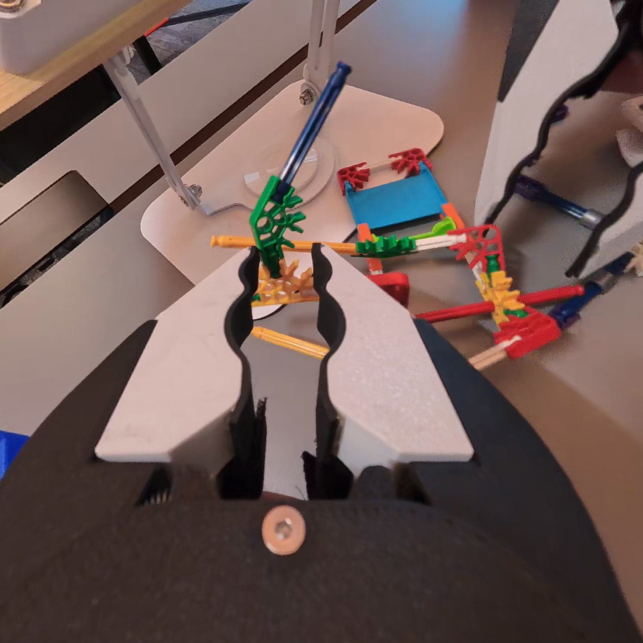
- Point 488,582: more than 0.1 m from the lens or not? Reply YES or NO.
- NO
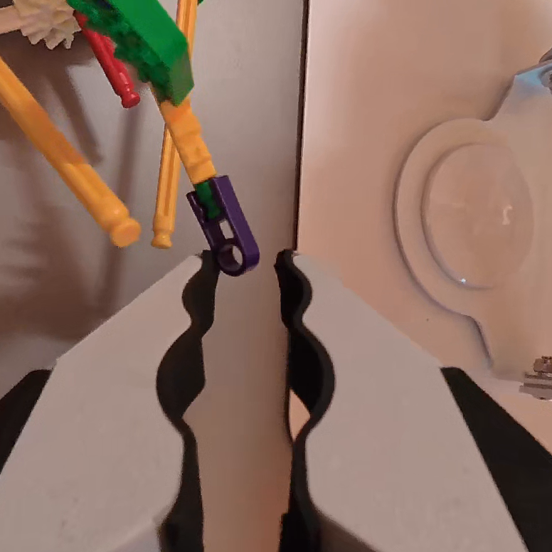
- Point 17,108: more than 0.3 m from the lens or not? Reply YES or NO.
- NO
